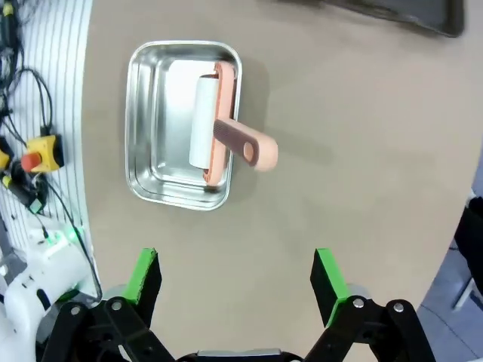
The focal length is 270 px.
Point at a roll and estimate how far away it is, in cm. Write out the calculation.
Location: (207, 87)
Endpoints: (198, 167), (208, 76)
Span in the image = √((208 − 198)² + (167 − 76)²) = 92 px
True span ≈ 10.2 cm
Distance from the camera = focal length × true span / span in the image = 270 × 10.2 / 92 = 29.9 cm
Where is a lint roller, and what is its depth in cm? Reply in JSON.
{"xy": [253, 146], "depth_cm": 18.4}
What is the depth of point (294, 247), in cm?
37.1
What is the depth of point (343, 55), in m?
0.286
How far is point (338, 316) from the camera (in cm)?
8.6
